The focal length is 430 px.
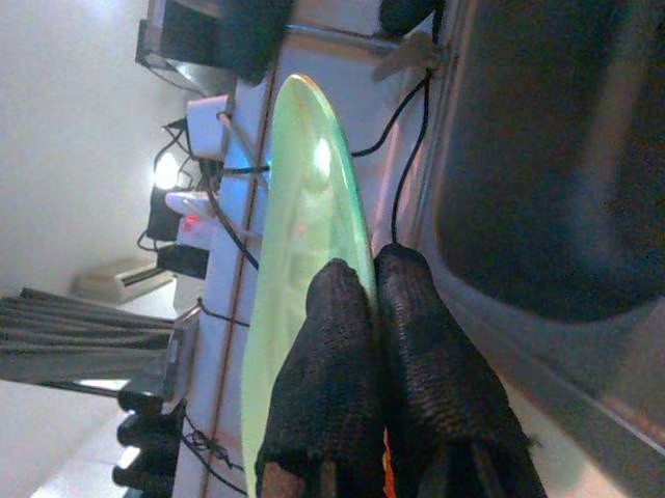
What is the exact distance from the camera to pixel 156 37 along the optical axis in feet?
1.911

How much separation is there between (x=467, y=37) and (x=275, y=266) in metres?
0.353

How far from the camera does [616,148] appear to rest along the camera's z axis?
1.335ft

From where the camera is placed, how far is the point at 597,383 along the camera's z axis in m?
0.154

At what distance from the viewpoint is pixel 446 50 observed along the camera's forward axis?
1.530 feet

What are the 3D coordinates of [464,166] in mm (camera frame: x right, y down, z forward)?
(136, -91, 440)

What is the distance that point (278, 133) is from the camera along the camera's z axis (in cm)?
20.3

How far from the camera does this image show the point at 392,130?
0.524 meters

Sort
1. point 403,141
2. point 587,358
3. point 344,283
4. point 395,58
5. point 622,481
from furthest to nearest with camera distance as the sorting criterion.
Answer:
point 403,141, point 395,58, point 587,358, point 622,481, point 344,283

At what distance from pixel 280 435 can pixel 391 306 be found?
0.030m

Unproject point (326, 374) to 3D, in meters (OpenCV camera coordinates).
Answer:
(-0.001, 0.018, 0.063)

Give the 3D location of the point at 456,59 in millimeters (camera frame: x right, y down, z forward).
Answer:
(129, -205, 441)

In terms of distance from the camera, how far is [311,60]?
1.689 feet

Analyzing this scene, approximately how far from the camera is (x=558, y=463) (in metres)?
0.167

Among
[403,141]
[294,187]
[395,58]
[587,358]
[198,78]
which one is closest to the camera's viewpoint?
[587,358]

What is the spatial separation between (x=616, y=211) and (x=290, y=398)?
434 millimetres

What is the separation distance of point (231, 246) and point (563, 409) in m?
0.415

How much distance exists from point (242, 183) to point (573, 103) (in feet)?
1.226

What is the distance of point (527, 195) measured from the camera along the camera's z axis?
429 millimetres

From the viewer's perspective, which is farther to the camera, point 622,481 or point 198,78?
point 198,78

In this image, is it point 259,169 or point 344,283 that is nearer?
point 344,283

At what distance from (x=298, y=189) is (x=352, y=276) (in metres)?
0.119

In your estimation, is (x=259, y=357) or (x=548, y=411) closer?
(x=548, y=411)
